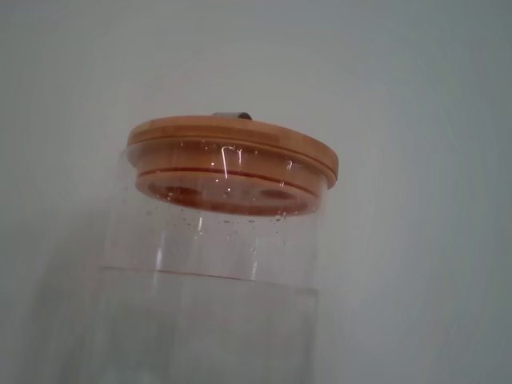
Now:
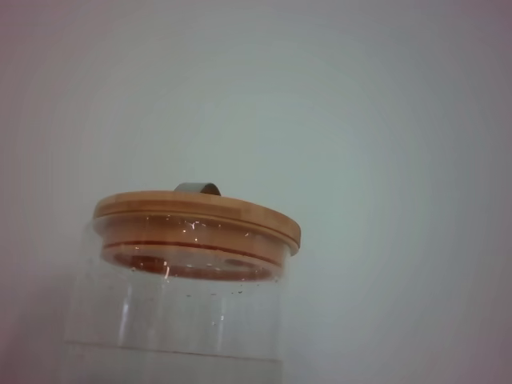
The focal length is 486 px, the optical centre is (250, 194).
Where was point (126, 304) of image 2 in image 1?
[161, 231]
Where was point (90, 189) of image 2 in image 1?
[121, 124]
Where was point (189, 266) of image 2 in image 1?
[224, 195]
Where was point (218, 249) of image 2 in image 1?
[254, 176]
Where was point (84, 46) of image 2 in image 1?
out of view
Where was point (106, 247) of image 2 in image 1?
[141, 175]
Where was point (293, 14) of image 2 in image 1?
out of view
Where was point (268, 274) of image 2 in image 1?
[305, 205]
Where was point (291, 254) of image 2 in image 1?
[328, 186]
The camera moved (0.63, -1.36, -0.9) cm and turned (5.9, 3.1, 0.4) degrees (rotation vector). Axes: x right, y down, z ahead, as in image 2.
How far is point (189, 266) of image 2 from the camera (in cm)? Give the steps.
In image 1: (224, 195)
Lens distortion: small
Corrected for the turn = (224, 195) rotated by (-5.9, -3.1, -0.4) degrees = (197, 246)
Disparity in y = 246 − 266 = -20 px
Pixels from centre = 246 − 194 = 52 px
Depth = (focal length × move down − pixels from centre × move ahead) ÷ disparity = (486 × (-1.36) − 52 × (-0.9)) ÷ (-20) = (-660.96 − (-46.8)) ÷ (-20) = -614.16 ÷ (-20) = 30.7 cm
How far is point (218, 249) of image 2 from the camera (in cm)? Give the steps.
In image 1: (254, 176)
Lens distortion: small
Corrected for the turn = (254, 176) rotated by (-5.9, -3.1, -0.4) degrees = (228, 226)
Disparity in y = 226 − 249 = -23 px
Pixels from centre = 226 − 194 = 32 px
Depth = (focal length × move down − pixels from centre × move ahead) ÷ disparity = (486 × (-1.36) − 32 × (-0.9)) ÷ (-23) = (-660.96 − (-28.8)) ÷ (-23) = -632.16 ÷ (-23) = 27.5 cm
